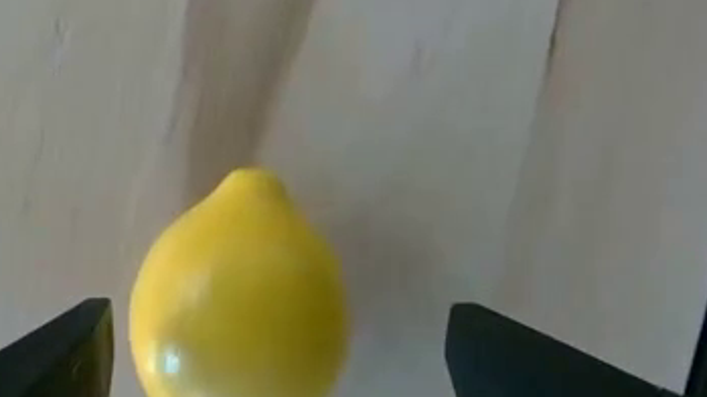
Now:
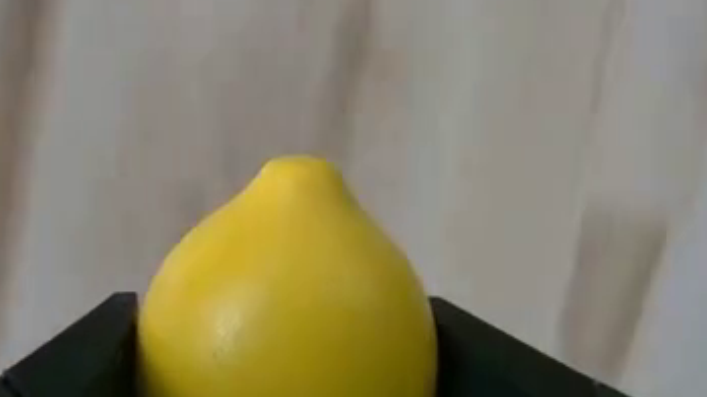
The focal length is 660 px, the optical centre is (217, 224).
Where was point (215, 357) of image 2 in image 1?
moved
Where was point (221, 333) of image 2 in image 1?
moved
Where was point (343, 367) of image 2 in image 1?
moved
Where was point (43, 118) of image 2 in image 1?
out of view
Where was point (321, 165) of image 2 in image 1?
moved
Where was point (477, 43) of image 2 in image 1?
out of view
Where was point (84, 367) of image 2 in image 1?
on the gripper
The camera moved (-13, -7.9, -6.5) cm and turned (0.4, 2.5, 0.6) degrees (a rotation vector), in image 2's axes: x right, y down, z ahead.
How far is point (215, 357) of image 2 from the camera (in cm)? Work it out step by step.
Match in image 1: it moved, so can't triangulate
Estimated depth ≈ 8.4 cm
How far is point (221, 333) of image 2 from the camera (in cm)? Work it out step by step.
Match in image 1: it moved, so can't triangulate
Estimated depth ≈ 8.4 cm
